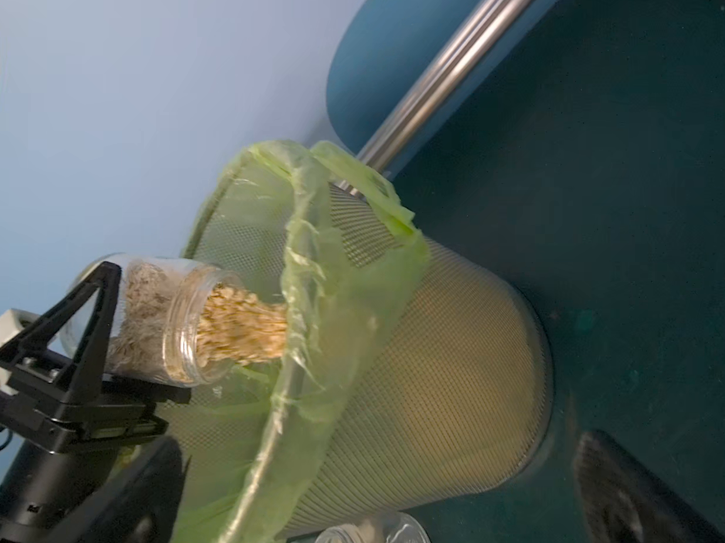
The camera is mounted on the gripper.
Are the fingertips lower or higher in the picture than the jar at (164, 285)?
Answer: lower
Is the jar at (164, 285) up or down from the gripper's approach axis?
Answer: down
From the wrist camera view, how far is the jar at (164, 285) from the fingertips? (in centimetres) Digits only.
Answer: 22.8
